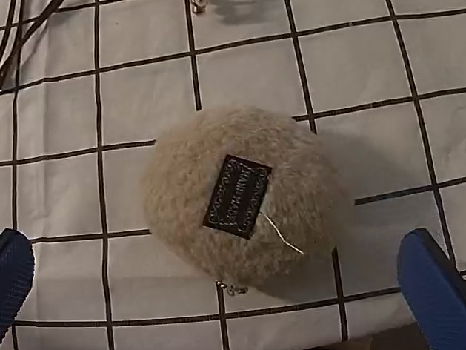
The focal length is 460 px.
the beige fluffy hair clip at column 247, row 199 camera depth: 14.5 cm.
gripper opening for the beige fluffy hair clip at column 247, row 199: 6.4 cm.
